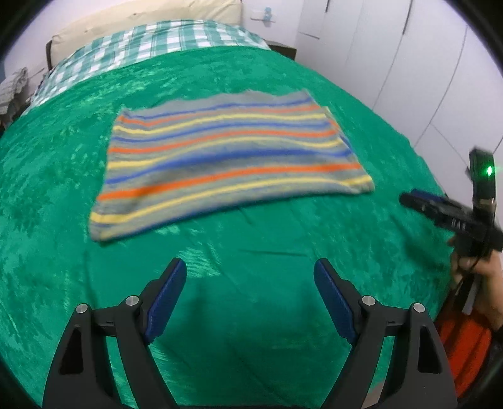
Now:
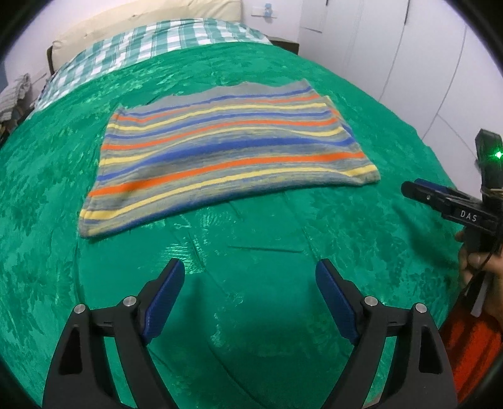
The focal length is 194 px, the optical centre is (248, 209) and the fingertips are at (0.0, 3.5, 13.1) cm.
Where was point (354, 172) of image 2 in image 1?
[351, 182]
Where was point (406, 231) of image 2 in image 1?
[400, 237]
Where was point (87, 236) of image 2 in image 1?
[100, 240]
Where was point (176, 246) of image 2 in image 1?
[191, 250]
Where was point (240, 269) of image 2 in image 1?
[252, 271]
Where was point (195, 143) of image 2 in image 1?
[204, 150]
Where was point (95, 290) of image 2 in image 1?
[108, 295]
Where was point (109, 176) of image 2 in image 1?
[119, 180]
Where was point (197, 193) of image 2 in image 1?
[208, 200]
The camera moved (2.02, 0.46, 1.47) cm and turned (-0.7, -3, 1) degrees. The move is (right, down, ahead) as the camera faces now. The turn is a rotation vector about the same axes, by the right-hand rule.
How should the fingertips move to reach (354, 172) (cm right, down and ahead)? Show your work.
In image 1: (351, 182)
Lens distortion: noticeable, but triangulation still works here
Corrected for the turn = (351, 182) rotated by (0.7, 3, -1) degrees = (364, 177)
Disparity in x = 364 - 354 = 10 px
Pixels from centre = 364 - 248 = 116 px
Depth = (focal length * move right - pixels from centre * move ahead) / disparity = (194 * 2.02 - 116 * 1.47) / 10 = (391.88 - 170.52) / 10 = 221.36 / 10 = 22.1 cm
Right of the camera: about 13.6 cm
Down from the camera: about -4.8 cm
Offset = (right, down, depth) - fingertips = (13.6, -4.8, 22.1) - (0.0, 3.5, 13.1) = (13.6, -8.3, 9.0) cm
If I closed now, would that point be between the fingertips? no
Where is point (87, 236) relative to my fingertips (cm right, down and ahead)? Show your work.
In image 1: (100, 240)
Lens distortion: too large to triangulate
Depth by eye: about 14.9 cm
Right of the camera: about -16.7 cm
Down from the camera: about 2.8 cm
Offset = (right, down, depth) - fingertips = (-16.7, 2.8, 14.9) - (0.0, 3.5, 13.1) = (-16.7, -0.7, 1.8) cm
If I closed now, would that point be between the fingertips? no
